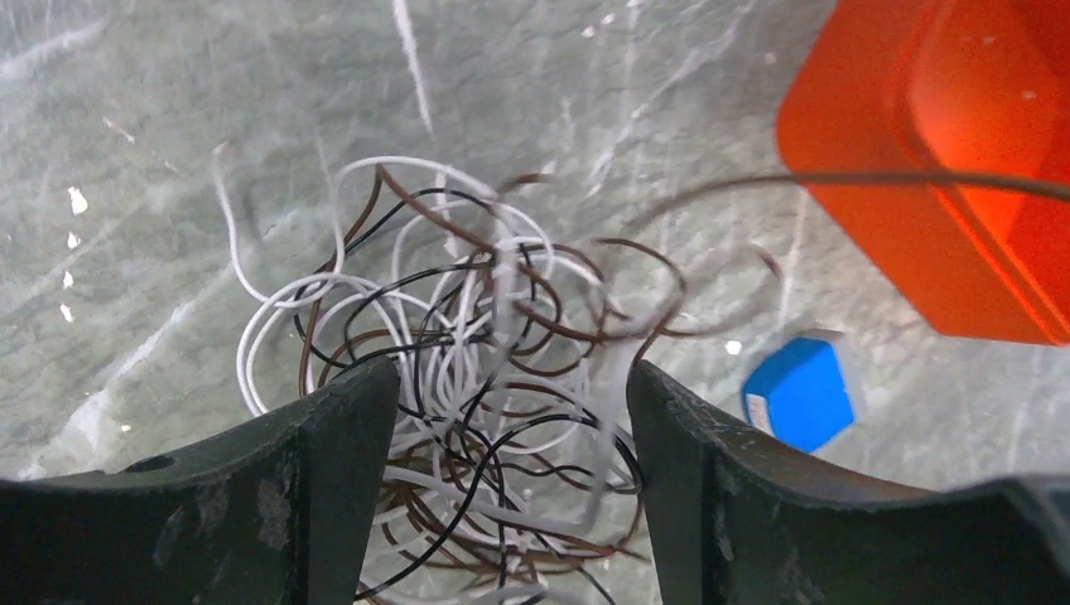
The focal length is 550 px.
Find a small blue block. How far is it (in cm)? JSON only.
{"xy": [800, 390], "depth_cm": 23.4}
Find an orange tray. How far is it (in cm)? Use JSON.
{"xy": [945, 78], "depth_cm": 29.0}
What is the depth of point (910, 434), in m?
0.299
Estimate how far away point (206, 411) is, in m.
0.162
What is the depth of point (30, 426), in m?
0.145
